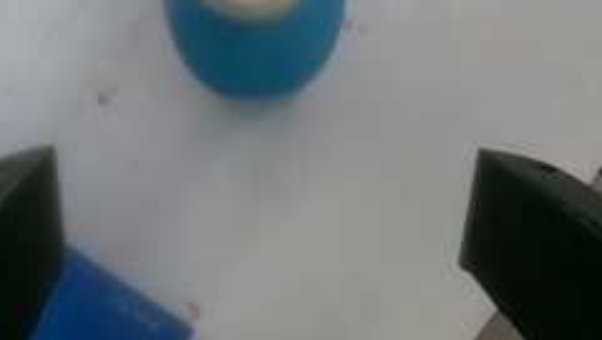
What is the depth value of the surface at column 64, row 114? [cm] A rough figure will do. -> about 30 centimetres
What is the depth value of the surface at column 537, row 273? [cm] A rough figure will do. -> about 9 centimetres
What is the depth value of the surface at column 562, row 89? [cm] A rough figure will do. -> about 32 centimetres
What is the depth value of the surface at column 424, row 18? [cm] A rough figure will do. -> about 31 centimetres
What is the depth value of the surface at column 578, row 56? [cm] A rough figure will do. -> about 32 centimetres
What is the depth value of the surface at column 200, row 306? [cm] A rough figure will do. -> about 32 centimetres
